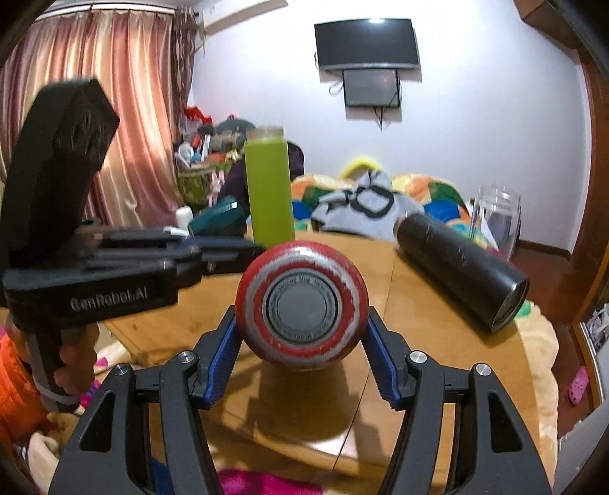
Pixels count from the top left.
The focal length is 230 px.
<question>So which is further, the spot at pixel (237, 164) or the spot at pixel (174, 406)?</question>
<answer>the spot at pixel (237, 164)</answer>
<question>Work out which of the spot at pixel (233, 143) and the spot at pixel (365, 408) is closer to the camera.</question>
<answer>the spot at pixel (365, 408)</answer>
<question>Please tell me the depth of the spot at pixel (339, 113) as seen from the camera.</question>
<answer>about 1.54 m</answer>
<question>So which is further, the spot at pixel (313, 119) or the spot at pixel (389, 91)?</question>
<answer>the spot at pixel (313, 119)</answer>
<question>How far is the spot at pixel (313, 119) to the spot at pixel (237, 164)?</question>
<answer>about 0.94 m</answer>
